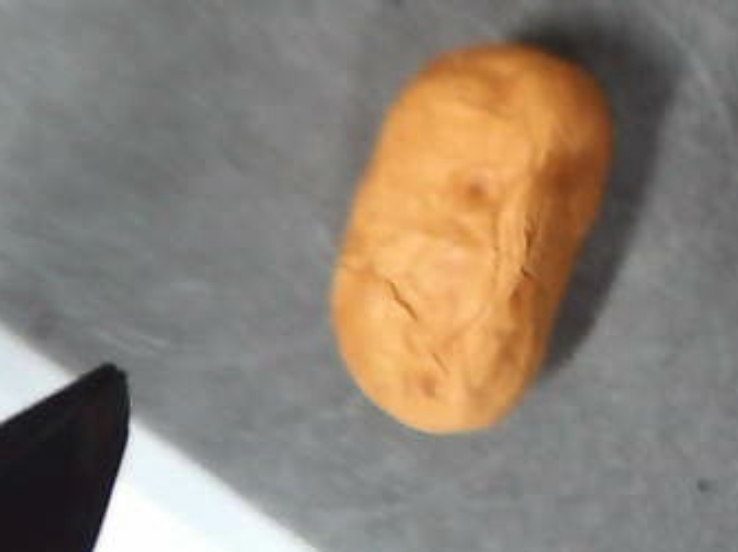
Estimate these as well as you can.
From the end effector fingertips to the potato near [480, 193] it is 3.5 inches.
